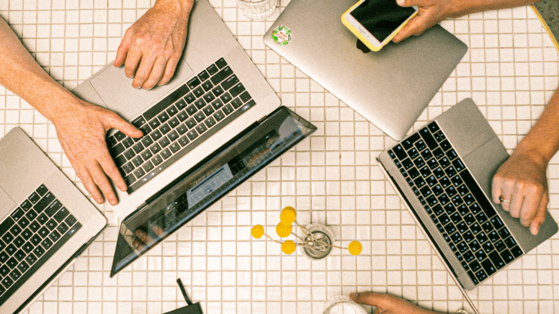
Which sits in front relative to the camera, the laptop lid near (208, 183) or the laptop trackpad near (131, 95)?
laptop lid
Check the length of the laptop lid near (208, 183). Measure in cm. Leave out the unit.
36.0
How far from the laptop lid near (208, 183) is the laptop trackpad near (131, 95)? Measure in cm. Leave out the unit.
22.5
